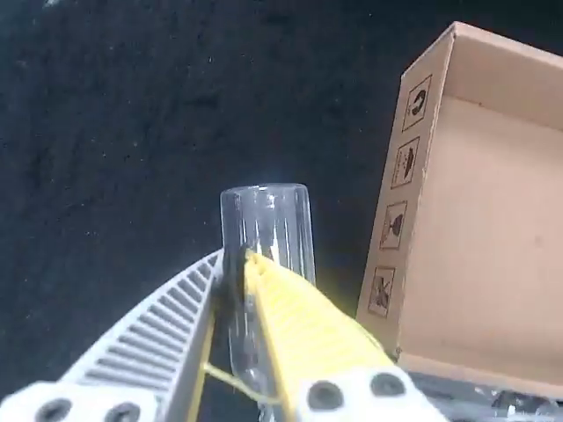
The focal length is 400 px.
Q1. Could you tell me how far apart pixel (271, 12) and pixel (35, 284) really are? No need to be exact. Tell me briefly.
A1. They're about 20 cm apart.

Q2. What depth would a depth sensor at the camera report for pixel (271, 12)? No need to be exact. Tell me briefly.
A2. The camera is 24 cm from pixel (271, 12).

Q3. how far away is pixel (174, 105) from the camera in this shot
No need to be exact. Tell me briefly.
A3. The depth is 23 cm.

